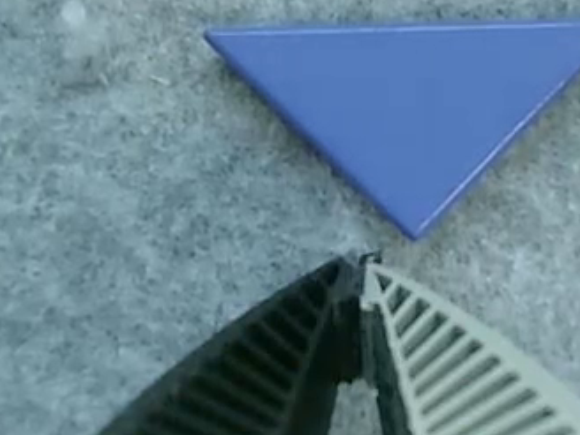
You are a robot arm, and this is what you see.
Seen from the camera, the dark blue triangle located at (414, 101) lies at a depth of 114 millimetres.
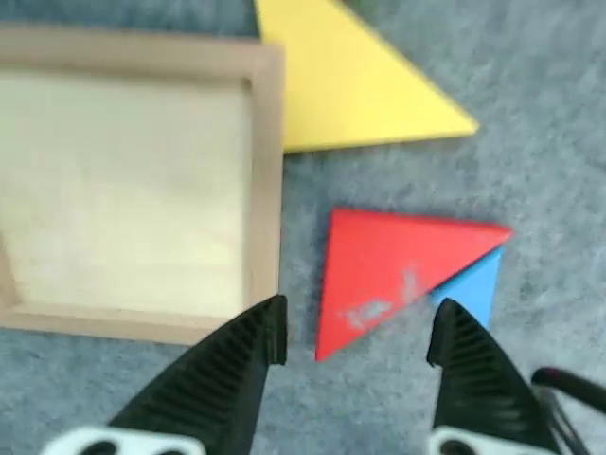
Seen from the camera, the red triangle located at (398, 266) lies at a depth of 161 millimetres.
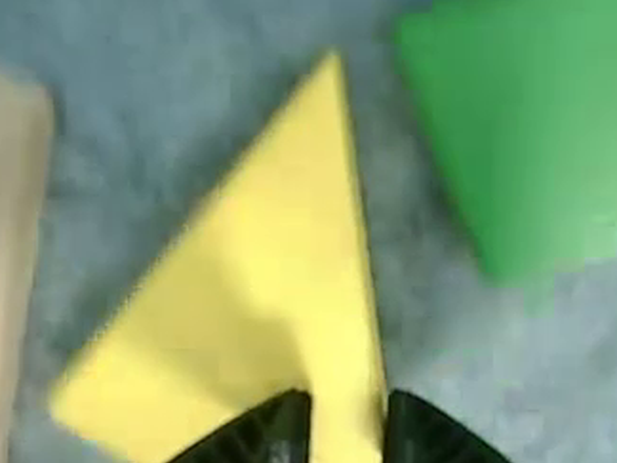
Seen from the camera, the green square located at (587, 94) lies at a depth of 85 millimetres.
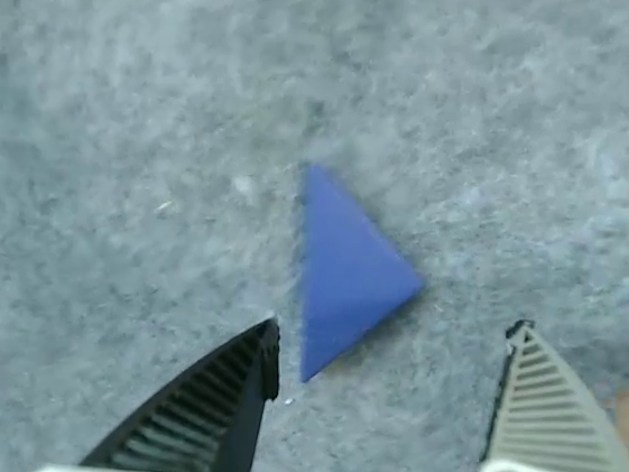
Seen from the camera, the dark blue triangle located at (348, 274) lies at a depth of 142 millimetres.
